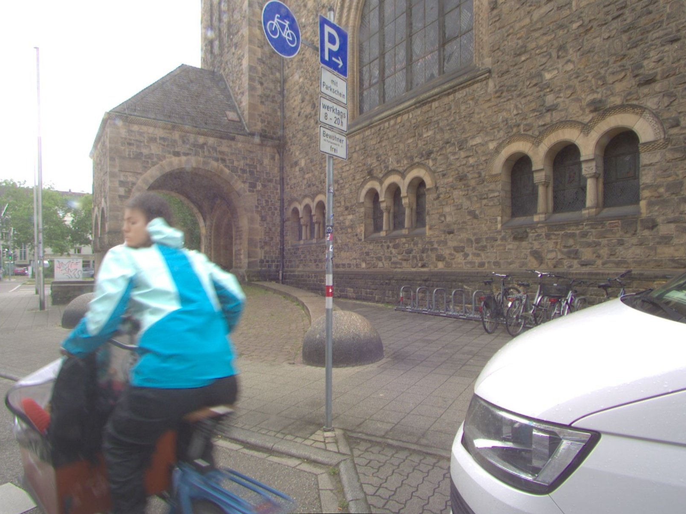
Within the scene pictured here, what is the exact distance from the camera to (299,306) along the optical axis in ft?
40.0

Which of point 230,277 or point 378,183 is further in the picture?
point 378,183

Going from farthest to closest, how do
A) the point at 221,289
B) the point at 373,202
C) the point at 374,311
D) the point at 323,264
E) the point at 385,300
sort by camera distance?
the point at 323,264 > the point at 373,202 > the point at 385,300 > the point at 374,311 > the point at 221,289

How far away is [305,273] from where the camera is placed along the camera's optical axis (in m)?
17.5

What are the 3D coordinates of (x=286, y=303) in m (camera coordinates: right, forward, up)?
(-1.75, 13.01, -1.39)

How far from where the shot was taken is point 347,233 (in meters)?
15.3

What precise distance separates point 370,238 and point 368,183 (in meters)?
1.79

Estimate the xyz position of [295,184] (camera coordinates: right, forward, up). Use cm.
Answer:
(-209, 1841, 305)

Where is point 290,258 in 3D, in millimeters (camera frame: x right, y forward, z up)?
(-2364, 18818, -42)

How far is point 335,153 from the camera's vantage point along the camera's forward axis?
3.78m

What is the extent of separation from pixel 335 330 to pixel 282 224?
44.4ft

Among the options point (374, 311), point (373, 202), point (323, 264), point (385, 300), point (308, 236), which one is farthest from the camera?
point (308, 236)

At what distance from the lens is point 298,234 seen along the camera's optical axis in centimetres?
1896

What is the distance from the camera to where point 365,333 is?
6243 millimetres

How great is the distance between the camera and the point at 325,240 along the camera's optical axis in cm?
1697

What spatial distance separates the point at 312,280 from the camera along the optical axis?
55.8ft

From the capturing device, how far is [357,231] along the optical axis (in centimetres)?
1494

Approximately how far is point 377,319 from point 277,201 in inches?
403

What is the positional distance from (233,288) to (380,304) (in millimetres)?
11941

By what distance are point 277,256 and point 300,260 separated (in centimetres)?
172

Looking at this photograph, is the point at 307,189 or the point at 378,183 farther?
the point at 307,189

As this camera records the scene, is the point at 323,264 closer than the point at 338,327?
No

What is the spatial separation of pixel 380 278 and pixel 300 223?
6.51 m
